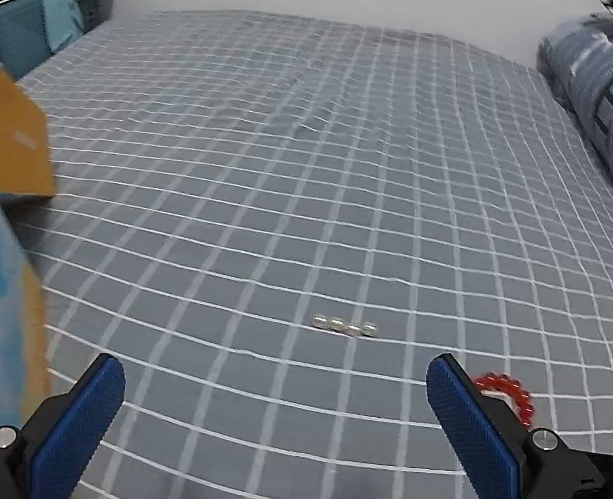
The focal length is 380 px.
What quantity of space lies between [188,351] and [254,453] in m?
0.099

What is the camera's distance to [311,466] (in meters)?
0.231

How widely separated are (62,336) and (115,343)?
5.5cm

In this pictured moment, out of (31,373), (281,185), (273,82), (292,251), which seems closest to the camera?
(31,373)

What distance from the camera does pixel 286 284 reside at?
35.1cm

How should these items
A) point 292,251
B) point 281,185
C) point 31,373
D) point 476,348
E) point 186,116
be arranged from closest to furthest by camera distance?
1. point 31,373
2. point 476,348
3. point 292,251
4. point 281,185
5. point 186,116

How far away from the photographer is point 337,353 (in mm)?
300

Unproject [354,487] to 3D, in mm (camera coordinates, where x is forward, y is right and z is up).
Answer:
(222, 36, -164)

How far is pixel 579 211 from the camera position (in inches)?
20.33

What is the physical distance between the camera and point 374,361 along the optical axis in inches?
11.73

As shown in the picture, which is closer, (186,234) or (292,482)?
(292,482)

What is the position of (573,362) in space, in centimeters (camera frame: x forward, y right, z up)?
(30.1, 27.5, -11.3)

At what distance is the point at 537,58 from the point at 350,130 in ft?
2.623

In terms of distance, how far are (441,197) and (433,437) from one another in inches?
13.22

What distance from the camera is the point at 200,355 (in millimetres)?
284

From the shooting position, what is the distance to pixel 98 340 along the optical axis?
279 mm

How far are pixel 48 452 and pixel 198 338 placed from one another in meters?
0.244

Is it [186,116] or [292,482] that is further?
[186,116]

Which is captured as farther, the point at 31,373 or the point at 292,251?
the point at 292,251

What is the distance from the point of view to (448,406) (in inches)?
3.81

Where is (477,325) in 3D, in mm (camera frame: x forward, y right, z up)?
(332, 167, -73)

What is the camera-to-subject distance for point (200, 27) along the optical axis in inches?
35.63

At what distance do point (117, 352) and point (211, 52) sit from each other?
79.3cm
